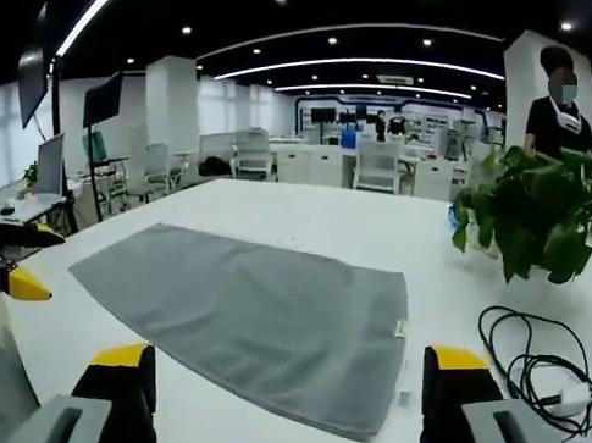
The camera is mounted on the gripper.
Please identify which of the point at (427, 234) and the towel at pixel (256, 316) is nearest the camera.
towel at pixel (256, 316)

Please identify which of the point at (105, 337) and the point at (458, 180) is nearest the camera.
point at (105, 337)

Please identify which of the point at (267, 83) and the point at (396, 315) is nearest the camera.
point at (396, 315)

Please identify which of the point at (255, 132) and the point at (411, 261) is nearest the camera.
point at (411, 261)

Straight-line distance, the towel at pixel (256, 316) to the point at (105, 337)? (in inches) Just the number.
9.9

The point at (267, 83) is how far from the point at (411, 261)? (in inches) Just the number.
253.3

